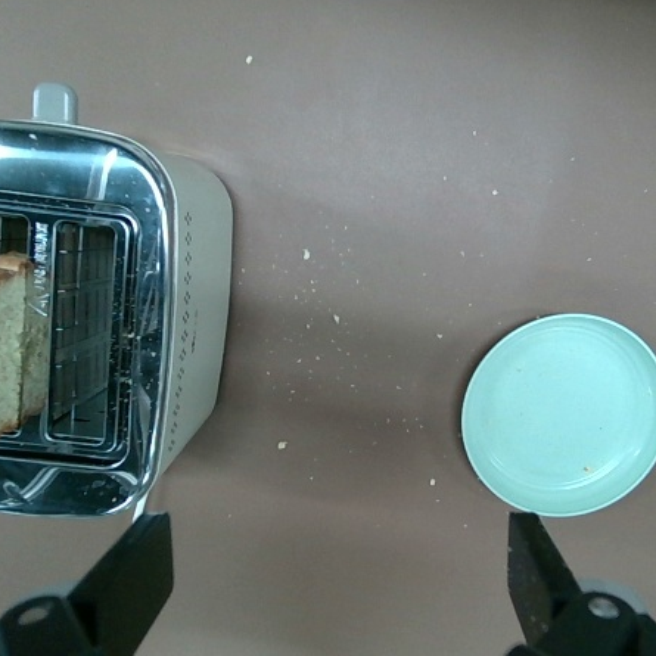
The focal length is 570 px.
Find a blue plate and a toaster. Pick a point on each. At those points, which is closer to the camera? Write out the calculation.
Blue plate: pixel (568, 401), depth ≈ 54.8 cm
Toaster: pixel (123, 224), depth ≈ 33.8 cm
Comparison: 33.8 < 54.8
Answer: toaster
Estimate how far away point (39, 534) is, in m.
0.56
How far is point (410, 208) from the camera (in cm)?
52.3
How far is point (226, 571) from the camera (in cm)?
57.2
